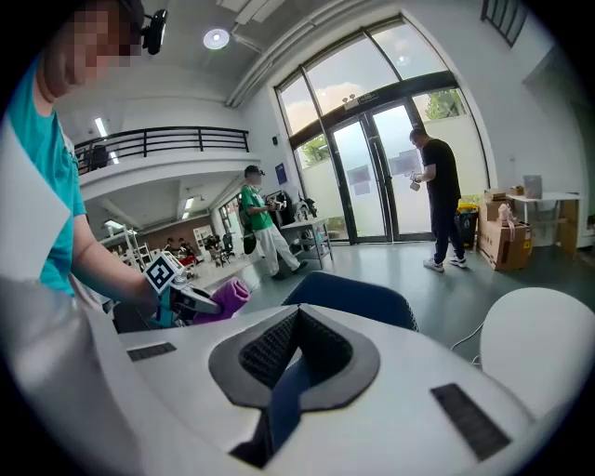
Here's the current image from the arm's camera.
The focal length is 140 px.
The photo places the cloth located at 231,296 at a depth of 0.3 meters.
Of the spot at pixel 391,284 and the spot at pixel 204,321, the camera is closer to the spot at pixel 204,321.
The distance between the lens and the spot at pixel 305,217 is 2.5 meters.
Between the chair located at 359,297 and the spot at pixel 273,123, the nearer to the camera turns out to be the chair located at 359,297.
The range offset of the spot at pixel 236,178 beyond the spot at pixel 305,266 is 1.7 meters.
Relative to the camera, the spot at pixel 406,291 sits at a depth of 1.2 meters.
